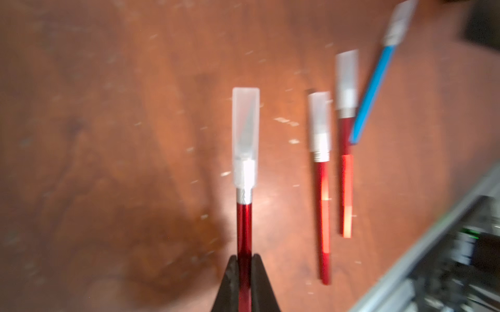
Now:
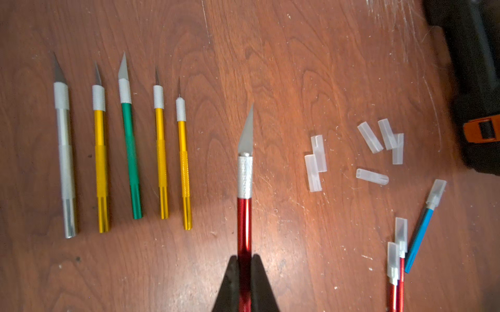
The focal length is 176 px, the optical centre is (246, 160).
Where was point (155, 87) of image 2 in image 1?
out of view
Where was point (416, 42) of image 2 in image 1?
out of view
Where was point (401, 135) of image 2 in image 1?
out of view
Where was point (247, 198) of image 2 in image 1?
moved
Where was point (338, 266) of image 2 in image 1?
[225, 135]
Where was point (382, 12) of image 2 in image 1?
out of view
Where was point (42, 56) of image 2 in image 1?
out of view
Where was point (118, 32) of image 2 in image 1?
out of view
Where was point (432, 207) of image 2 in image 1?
[394, 43]
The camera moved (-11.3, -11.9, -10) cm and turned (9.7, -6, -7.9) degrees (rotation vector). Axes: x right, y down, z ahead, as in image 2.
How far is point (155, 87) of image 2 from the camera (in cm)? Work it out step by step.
Same point in image 1: out of view, so can't triangulate
Depth by eye ~ 16.2 cm
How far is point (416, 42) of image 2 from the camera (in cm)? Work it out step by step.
Same point in image 1: out of view, so can't triangulate
Depth by eye ~ 29.0 cm
